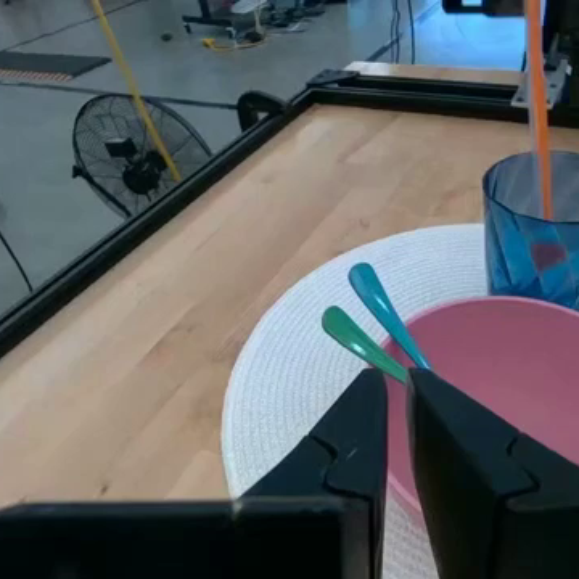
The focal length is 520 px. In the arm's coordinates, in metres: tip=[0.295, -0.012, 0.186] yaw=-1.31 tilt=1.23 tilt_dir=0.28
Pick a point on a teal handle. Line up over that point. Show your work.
Teal handle: at (364, 280)
Where the gripper would land: below the picture
Gap right in the picture ≈ -0.002 m
Gap up in the picture ≈ 0.154 m
Picture right, in the arm's axes = (cos(yaw), sin(yaw)) = (cos(-1.31), sin(-1.31)) = (0.258, -0.966)
Picture up, in the arm's axes = (-sin(yaw), cos(yaw)) = (0.966, 0.258)
Move = gap right × picture right + gap up × picture up = -0.002 × (0.258, -0.966) + 0.154 × (0.966, 0.258) = (0.148, 0.042) m
Target = tip + move = (0.295, -0.012) + (0.148, 0.042) = (0.443, 0.030) m
Length of the move = √(0.148² + 0.042²) = 0.154 m
Lined up before moving (within 0.02 m)? 0.154 ≥ 0.02, so no
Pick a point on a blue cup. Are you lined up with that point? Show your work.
Blue cup: at (547, 256)
Where the gripper would land: below the picture
Gap right in the picture ≈ 0.105 m
Gap up in the picture ≈ 0.178 m
Picture right, in the arm's axes = (cos(yaw), sin(yaw)) = (cos(-1.31), sin(-1.31)) = (0.258, -0.966)
Picture up, in the arm's axes = (-sin(yaw), cos(yaw)) = (0.966, 0.258)
Move = gap right × picture right + gap up × picture up = 0.105 × (0.258, -0.966) + 0.178 × (0.966, 0.258) = (0.199, -0.056) m
Target = tip + move = (0.295, -0.012) + (0.199, -0.056) = (0.494, -0.068) m
Length of the move = √(0.199² + (-0.056)²) = 0.207 m
Lined up (within 0.02 m)? 0.207 ≥ 0.02, so no
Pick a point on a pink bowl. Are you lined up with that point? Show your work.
Pink bowl: at (539, 362)
Where the gripper would land: below the picture
Gap right in the picture ≈ 0.097 m
Gap up in the picture ≈ 0.135 m
Picture right, in the arm's axes = (cos(yaw), sin(yaw)) = (cos(-1.31), sin(-1.31)) = (0.258, -0.966)
Picture up, in the arm's axes = (-sin(yaw), cos(yaw)) = (0.966, 0.258)
Move = gap right × picture right + gap up × picture up = 0.097 × (0.258, -0.966) + 0.135 × (0.966, 0.258) = (0.155, -0.059) m
Target = tip + move = (0.295, -0.012) + (0.155, -0.059) = (0.450, -0.071) m
Length of the move = √(0.155² + (-0.059)²) = 0.166 m
Lined up (within 0.02 m)? 0.166 ≥ 0.02, so no
